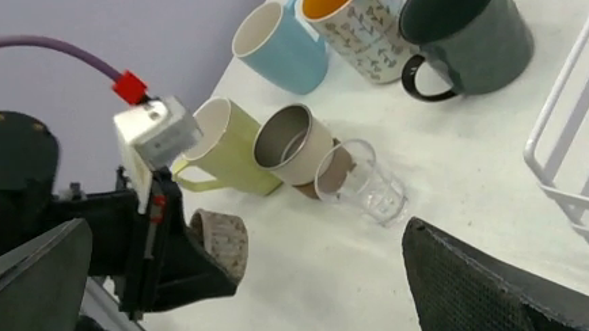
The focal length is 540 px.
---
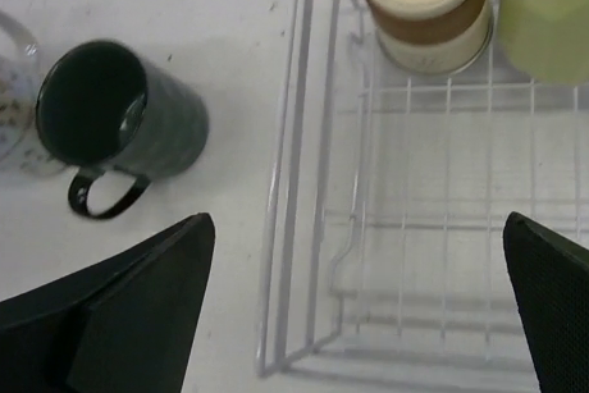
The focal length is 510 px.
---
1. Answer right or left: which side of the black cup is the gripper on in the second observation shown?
right
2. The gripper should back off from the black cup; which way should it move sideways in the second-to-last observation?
left
